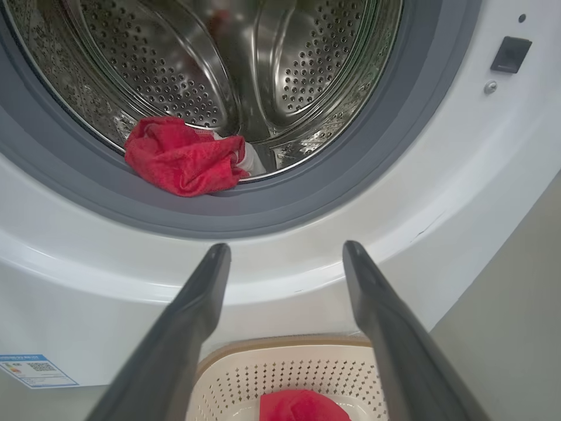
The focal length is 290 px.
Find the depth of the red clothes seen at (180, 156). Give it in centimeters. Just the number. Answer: 26.7
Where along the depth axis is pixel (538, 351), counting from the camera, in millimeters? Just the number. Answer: 495
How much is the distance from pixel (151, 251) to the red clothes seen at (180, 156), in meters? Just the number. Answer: 0.092
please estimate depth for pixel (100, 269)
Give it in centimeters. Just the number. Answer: 27.0
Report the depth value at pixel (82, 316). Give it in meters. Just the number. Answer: 0.291
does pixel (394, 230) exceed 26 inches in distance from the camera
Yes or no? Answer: No
